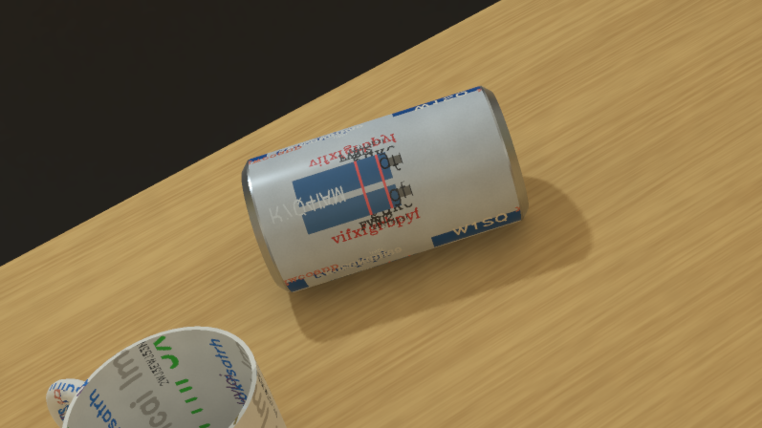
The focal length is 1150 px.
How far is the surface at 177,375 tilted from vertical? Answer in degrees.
1°
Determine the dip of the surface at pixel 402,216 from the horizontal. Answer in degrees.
79°
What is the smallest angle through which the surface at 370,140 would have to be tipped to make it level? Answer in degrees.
11°
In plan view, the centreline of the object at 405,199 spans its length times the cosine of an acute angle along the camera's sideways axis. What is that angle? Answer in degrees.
9°
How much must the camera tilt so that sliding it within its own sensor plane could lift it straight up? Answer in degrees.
36°
